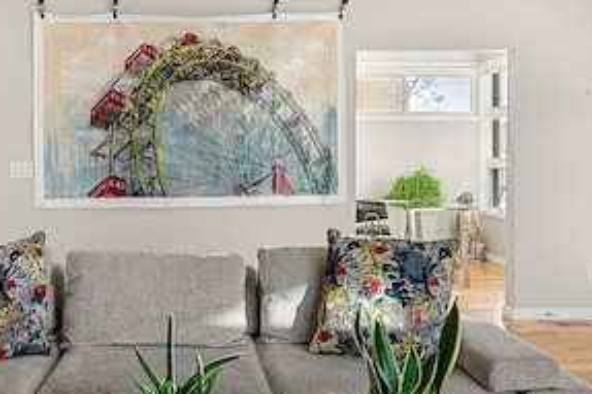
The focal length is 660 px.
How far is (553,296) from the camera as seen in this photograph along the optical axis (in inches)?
205

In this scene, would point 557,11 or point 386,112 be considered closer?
point 557,11

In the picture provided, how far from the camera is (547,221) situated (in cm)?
515

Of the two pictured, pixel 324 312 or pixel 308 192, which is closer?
pixel 324 312

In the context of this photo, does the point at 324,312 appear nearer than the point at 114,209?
Yes

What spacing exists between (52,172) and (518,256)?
11.3 feet

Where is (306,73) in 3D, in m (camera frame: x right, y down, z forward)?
(0.06, -0.90, 4.71)

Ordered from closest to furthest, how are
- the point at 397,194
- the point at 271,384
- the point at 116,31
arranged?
the point at 271,384, the point at 116,31, the point at 397,194

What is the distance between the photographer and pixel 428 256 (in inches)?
108

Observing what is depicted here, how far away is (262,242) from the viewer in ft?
15.6

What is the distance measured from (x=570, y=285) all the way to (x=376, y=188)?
122 inches

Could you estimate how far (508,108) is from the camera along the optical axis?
510 cm

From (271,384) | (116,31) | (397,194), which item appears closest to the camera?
(271,384)

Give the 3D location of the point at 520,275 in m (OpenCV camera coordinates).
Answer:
(1.61, 0.56, 5.15)

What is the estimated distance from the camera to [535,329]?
4.93 m

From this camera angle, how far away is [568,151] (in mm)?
5145

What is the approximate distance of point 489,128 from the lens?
7.93 m

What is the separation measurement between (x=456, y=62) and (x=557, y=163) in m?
2.59

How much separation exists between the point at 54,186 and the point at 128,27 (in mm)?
1249

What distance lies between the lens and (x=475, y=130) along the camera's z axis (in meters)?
8.04

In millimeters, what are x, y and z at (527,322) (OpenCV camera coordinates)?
(1633, 893, 5099)

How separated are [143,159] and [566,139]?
3.10 meters

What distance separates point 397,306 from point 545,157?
2.94 m
